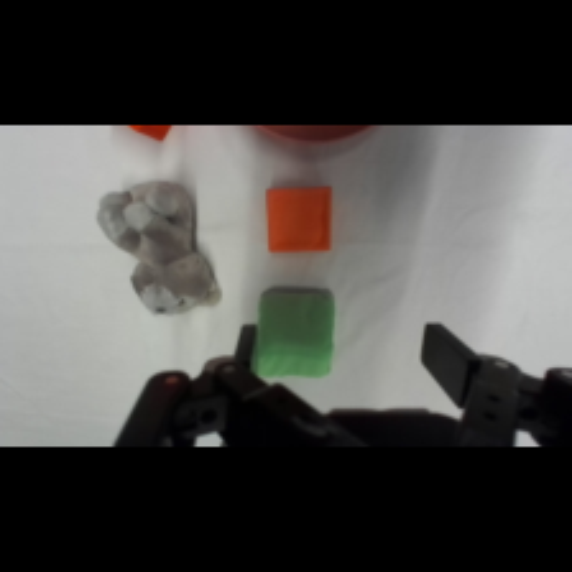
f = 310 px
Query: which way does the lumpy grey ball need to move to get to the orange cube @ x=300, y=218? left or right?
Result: right
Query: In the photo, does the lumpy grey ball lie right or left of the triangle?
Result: left
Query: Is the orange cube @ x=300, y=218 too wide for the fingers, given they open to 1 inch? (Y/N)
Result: Y
